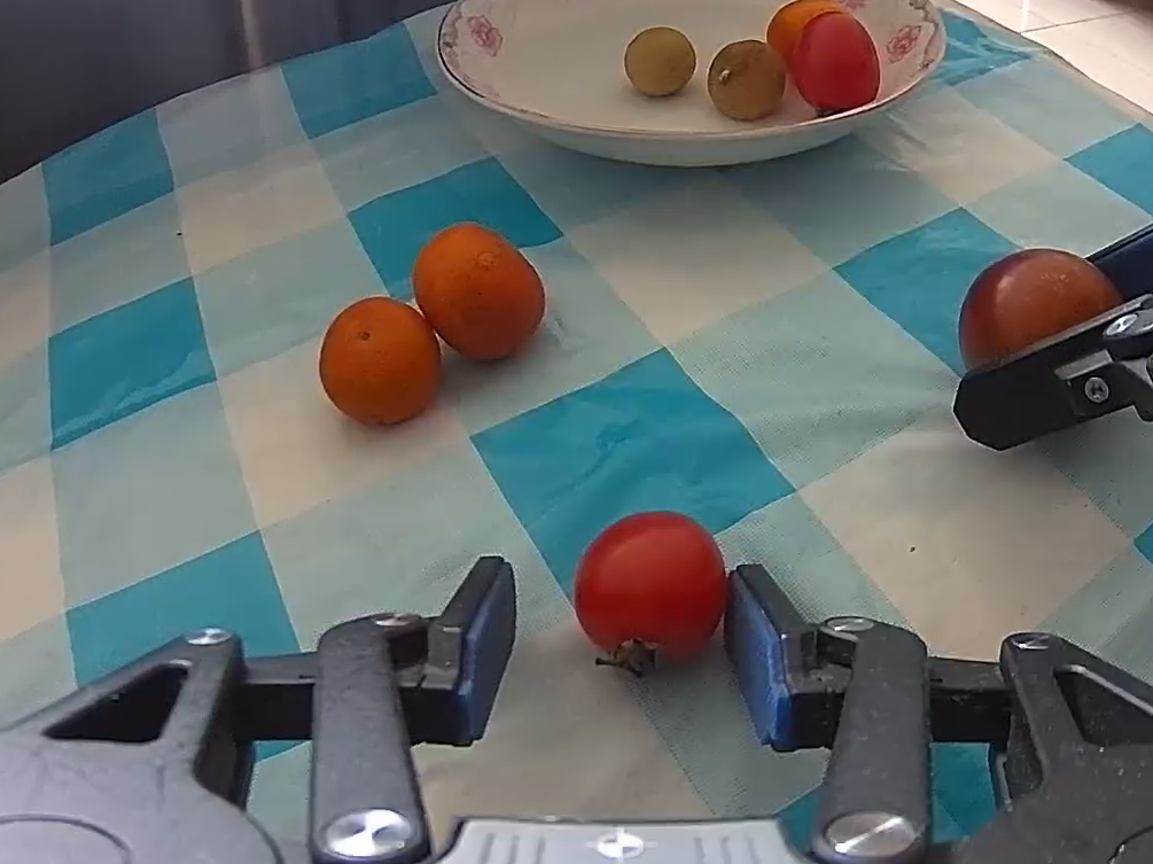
Check whether the width of the small red tomato is under 0.6 in. Return a boolean. false
Could you estimate how far the small red tomato is from the camera (inches)? Roughly 5.5 in.
